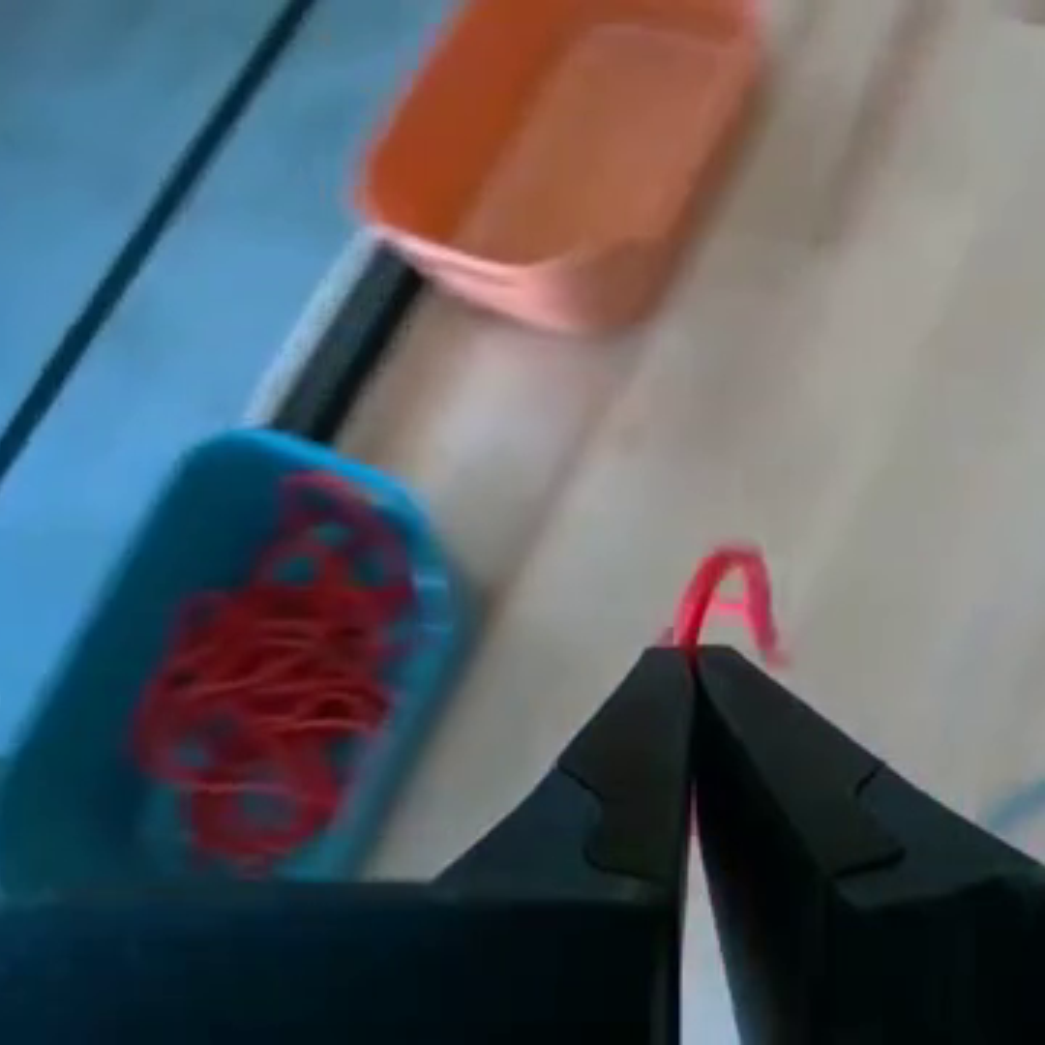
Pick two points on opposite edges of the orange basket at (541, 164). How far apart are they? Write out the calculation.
True size ≈ 11.0 cm
Edges: (429, 63), (703, 195)
Size in pixels = √((703 - 429)² + (195 - 63)²) = 304 px
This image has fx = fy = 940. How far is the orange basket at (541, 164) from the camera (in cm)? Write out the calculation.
Depth = focal length · true size / size in pixels = 940 · 11.0 / 304 = 34.0 cm
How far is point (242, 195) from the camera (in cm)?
167.2
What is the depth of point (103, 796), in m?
0.30
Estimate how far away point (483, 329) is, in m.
0.35
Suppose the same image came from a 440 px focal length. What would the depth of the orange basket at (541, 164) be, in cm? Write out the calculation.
Depth = focal length · true size / size in pixels = 440 · 11.0 / 304 = 15.9 cm
